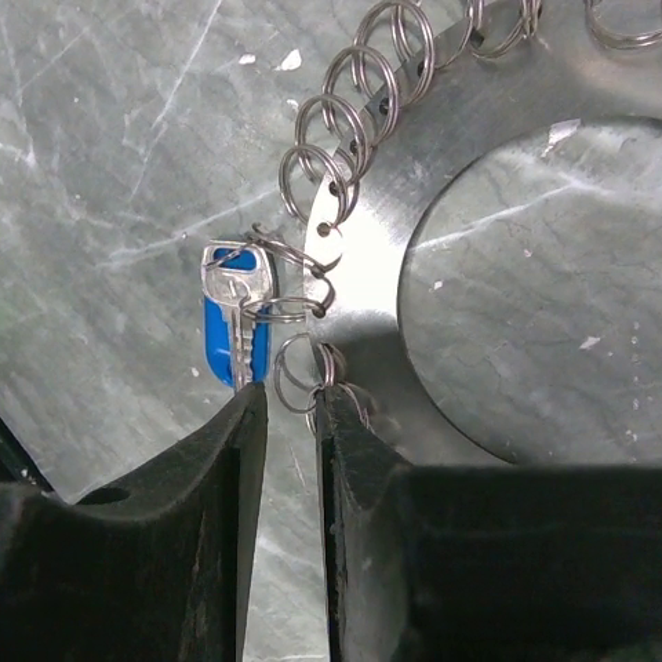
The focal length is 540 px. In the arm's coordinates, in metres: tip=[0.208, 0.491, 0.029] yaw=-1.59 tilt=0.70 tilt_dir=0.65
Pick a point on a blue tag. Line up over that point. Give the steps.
Blue tag: at (217, 345)
Spot straight below the gripper: (320, 372)
Gap right in the picture: about -0.036 m
Gap up in the picture: about 0.001 m
Picture right, in the arm's axes = (cos(yaw), sin(yaw)) = (cos(-1.59), sin(-1.59)) = (-0.019, -1.000)
Picture up, in the arm's axes = (-sin(yaw), cos(yaw)) = (1.000, -0.019)
Move = gap right * picture right + gap up * picture up = -0.036 * (-0.019, -1.000) + 0.001 * (1.000, -0.019) = (0.002, 0.036) m
Target = tip + move = (0.208, 0.491) + (0.002, 0.036) = (0.210, 0.527) m
Distance to move = sqrt(0.002^2 + 0.036^2) = 0.036 m
Lined up before moving (within 0.02 m)? 0.036 >= 0.02, so no
